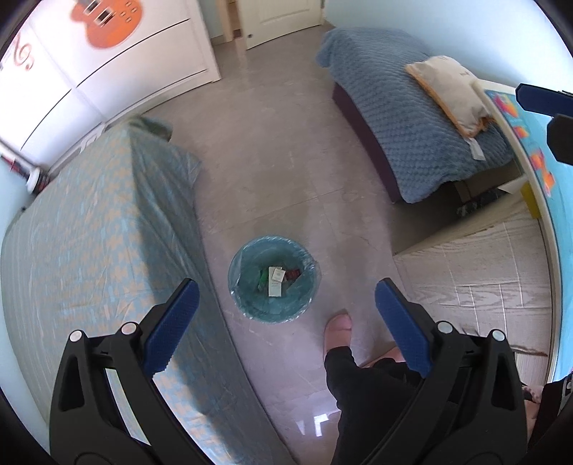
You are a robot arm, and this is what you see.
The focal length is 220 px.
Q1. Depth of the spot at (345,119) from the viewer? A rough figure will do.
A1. About 1046 millimetres

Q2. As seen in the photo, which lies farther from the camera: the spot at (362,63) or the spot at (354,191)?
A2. The spot at (354,191)

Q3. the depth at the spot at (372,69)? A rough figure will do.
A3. About 614 millimetres

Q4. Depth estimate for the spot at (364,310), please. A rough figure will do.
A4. About 815 millimetres

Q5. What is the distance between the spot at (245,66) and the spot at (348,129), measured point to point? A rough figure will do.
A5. About 835 millimetres

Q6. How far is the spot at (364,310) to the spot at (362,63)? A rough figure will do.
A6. About 975 millimetres

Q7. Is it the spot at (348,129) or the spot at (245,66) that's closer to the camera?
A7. The spot at (348,129)

